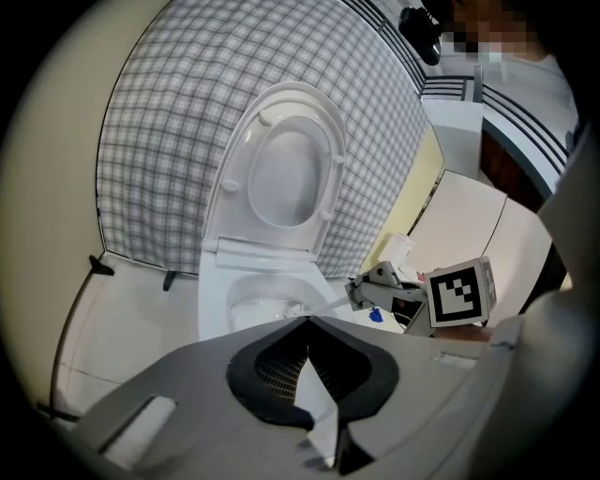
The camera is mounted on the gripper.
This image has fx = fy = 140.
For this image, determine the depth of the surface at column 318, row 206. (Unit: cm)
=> 44.4 cm
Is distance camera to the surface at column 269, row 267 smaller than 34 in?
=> yes
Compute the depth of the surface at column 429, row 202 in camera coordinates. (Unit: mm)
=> 1425 mm
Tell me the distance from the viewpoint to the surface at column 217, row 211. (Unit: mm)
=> 318 mm
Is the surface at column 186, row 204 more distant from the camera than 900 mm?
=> no
